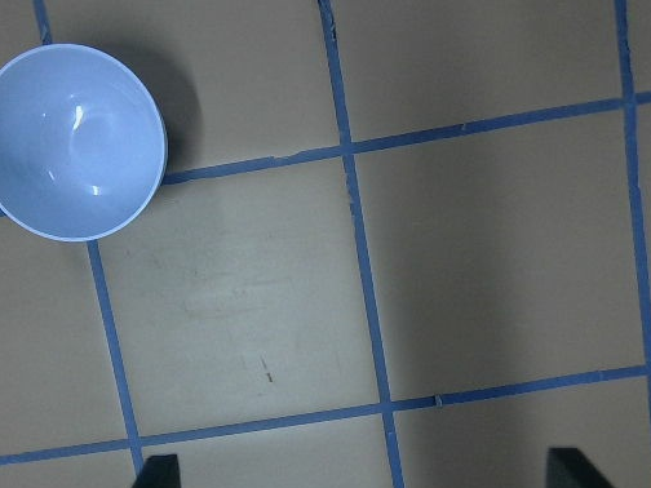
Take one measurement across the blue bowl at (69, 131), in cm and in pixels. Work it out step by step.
Actual size: about 14.7 cm
Edges: (2, 208), (135, 76)
Size in pixels = sqrt((135 - 2)^2 + (208 - 76)^2) = 187 px
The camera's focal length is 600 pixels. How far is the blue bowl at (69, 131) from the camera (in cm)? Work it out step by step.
Distance from the camera = focal length * actual size / size in pixels = 600 * 14.7 / 187 = 47.2 cm
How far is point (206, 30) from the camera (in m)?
0.510
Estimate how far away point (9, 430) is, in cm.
57.2
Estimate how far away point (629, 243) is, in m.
0.523
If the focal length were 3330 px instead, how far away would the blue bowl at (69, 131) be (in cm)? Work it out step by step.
Distance from the camera = focal length * actual size / size in pixels = 3330 * 14.7 / 187 = 261.8 cm
